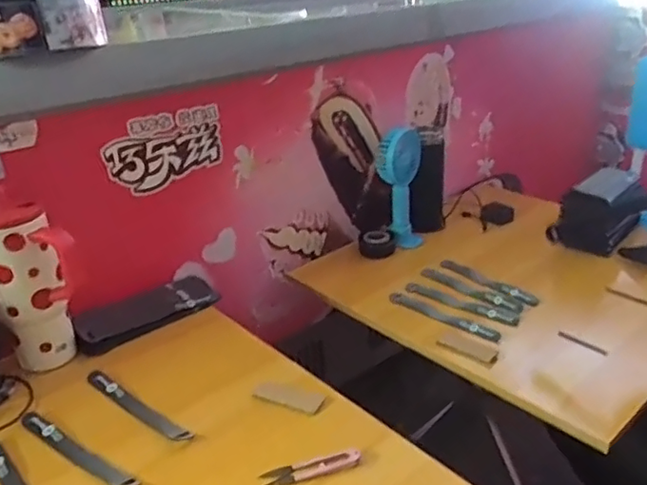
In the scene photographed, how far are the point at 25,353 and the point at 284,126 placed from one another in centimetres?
51.6

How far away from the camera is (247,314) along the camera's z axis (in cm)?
109.5

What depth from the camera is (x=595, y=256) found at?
42.48 inches

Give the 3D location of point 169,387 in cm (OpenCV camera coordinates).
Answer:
(-18.9, 17.9, 74.6)

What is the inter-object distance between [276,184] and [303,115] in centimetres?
13.0

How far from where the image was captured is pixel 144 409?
0.714 m

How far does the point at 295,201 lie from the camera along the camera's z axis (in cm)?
109.5

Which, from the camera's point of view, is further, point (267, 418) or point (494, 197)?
point (494, 197)

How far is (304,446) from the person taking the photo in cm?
64.2

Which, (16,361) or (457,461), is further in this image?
(457,461)

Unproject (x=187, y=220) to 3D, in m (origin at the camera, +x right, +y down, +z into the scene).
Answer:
(-0.217, -0.036, 0.968)

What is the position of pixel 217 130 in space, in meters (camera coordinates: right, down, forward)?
(-0.165, -0.175, 0.939)

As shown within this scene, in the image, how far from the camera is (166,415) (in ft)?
2.314

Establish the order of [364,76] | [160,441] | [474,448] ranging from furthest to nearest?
[364,76]
[474,448]
[160,441]

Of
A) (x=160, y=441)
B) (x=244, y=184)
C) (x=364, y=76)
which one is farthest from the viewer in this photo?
(x=364, y=76)

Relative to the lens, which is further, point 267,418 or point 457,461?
point 457,461

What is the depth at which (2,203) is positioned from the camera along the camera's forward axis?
73.6cm

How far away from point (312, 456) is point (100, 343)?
0.373 m

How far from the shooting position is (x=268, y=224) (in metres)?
1.075

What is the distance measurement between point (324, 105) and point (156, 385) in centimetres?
55.2

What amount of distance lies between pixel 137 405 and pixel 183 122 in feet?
1.366

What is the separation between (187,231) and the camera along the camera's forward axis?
3.202 feet

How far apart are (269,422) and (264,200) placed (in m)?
0.468
